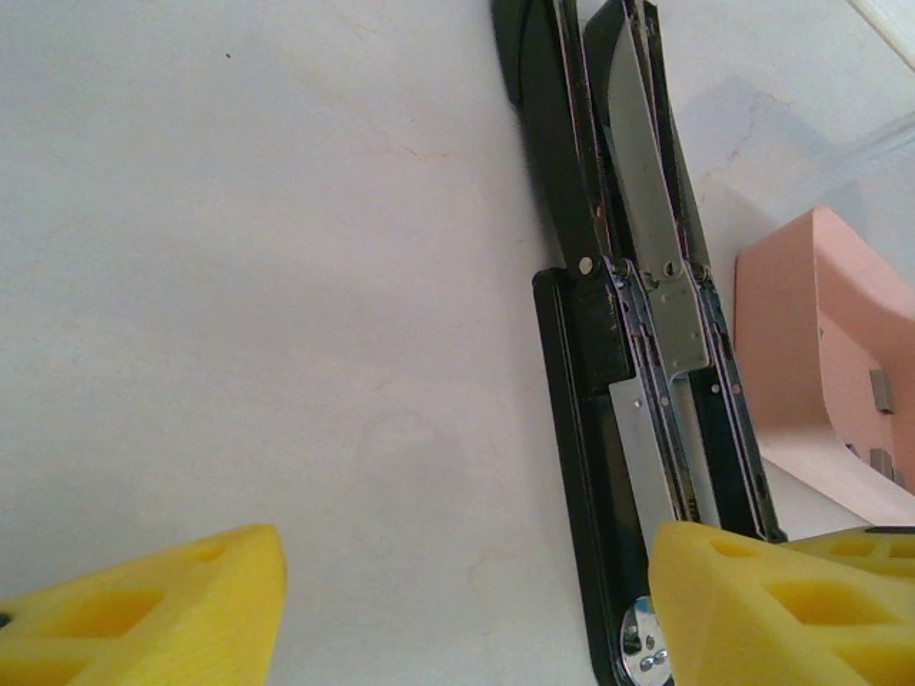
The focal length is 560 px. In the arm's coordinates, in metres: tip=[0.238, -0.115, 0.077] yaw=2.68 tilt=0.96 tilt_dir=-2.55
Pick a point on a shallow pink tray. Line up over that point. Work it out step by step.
Shallow pink tray: at (802, 339)
Going straight down, the gripper lands at: (322, 550)
Offset right in the picture ≈ 0.195 m
Offset up in the picture ≈ 0.084 m
Picture right, in the arm's axes = (cos(yaw), sin(yaw)) = (cos(2.68), sin(2.68)) = (-0.895, 0.445)
Picture up, in the arm's axes = (-sin(yaw), cos(yaw)) = (-0.445, -0.895)
Move = offset right × picture right + offset up × picture up = 0.195 × (-0.895, 0.445) + 0.084 × (-0.445, -0.895) = (-0.212, 0.012) m
New position = tip + move = (0.238, -0.115) + (-0.212, 0.012) = (0.026, -0.103) m
Distance to move = √((-0.212)² + 0.012²) = 0.212 m
Already lined up (within 0.02 m)? 0.212 ≥ 0.02, so no
